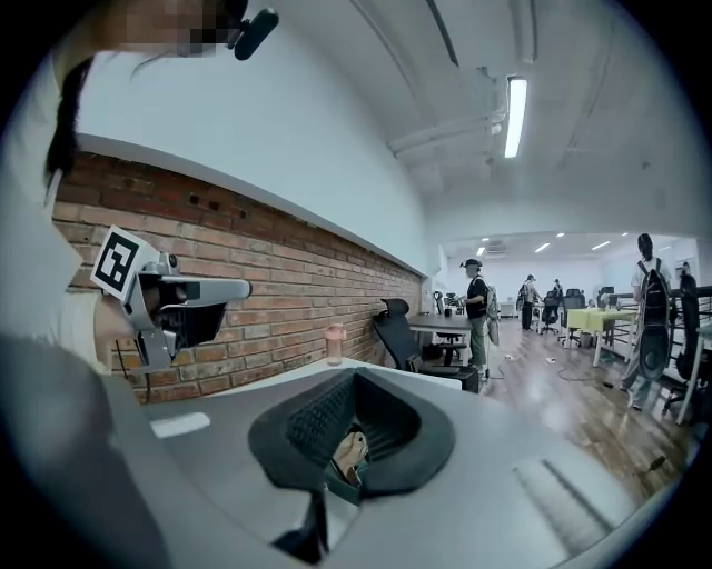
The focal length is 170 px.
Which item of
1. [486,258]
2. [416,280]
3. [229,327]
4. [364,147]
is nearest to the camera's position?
[229,327]

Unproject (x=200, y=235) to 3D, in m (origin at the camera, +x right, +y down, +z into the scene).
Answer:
(-0.539, -0.175, 0.454)

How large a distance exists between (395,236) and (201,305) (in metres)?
1.619

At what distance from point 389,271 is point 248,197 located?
4.768ft

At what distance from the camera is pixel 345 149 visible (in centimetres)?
94.2

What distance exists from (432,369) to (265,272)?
107.3cm

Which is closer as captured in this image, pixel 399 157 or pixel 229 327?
pixel 229 327

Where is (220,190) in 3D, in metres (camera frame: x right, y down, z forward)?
(-0.516, -0.364, 0.495)

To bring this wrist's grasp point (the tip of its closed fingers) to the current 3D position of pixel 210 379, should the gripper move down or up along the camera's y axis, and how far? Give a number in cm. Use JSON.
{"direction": "down", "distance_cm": 29.0}

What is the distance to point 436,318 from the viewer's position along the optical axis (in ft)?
7.272

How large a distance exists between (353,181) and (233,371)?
1.209 m

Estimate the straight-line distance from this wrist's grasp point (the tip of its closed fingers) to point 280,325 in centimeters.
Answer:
71.3

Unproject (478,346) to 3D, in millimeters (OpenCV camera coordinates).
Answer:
(1662, 824, 1898)

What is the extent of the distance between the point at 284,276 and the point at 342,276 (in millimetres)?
429

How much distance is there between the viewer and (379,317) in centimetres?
133.7

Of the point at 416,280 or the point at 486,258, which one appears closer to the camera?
the point at 416,280

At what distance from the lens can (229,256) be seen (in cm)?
54.7

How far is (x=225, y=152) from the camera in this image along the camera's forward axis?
38.4 cm

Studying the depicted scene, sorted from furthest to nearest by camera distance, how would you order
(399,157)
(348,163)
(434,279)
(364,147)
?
(434,279), (399,157), (364,147), (348,163)

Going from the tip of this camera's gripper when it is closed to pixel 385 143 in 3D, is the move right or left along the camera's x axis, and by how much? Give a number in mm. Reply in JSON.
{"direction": "right", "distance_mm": 352}

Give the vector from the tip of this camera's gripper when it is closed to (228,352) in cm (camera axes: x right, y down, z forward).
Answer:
(-46.9, 20.3, 41.6)

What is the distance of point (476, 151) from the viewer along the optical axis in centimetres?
173.2

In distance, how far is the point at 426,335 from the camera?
9.780 feet

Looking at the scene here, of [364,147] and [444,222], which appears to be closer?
[364,147]

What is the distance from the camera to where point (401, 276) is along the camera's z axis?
2066 millimetres

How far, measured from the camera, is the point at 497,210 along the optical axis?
229.6 cm

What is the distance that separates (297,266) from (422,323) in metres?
1.519
